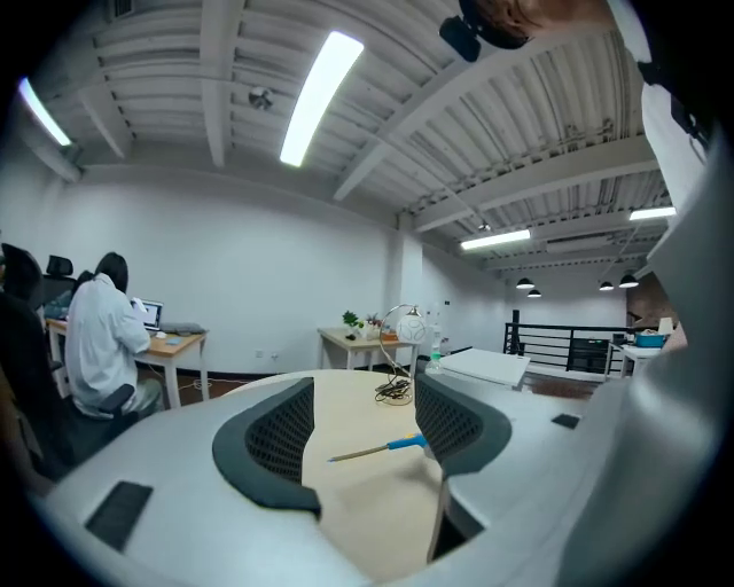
**Question:** Straight-line distance, point [374, 337] to point [512, 263]? Use feet. Digits only.
**Answer:** 18

**Question:** Estimate the distance between the camera and point [231, 236]. Use feet. Digits only.
**Answer:** 6

**Question:** Tell me the distance between point [408, 273] and point [313, 323]. Use feet. Digits only.
**Answer:** 6

**Question:** How far is point [374, 337] from me, looking through this camera? Use feet. Digits only.
**Answer:** 7

**Question:** Report the point-to-point distance between point [418, 244] and point [231, 236]. Use feet. Digits only.
**Answer:** 10

**Question:** distance from camera to point [313, 323]? Use feet. Digits only.
**Answer:** 8

**Question:** How far back from the lens is point [512, 263]? Use feet. Digits only.
**Answer:** 15

**Question:** How far is point [408, 273] from me, looking through this camera? Use feet. Digits only.
**Answer:** 10

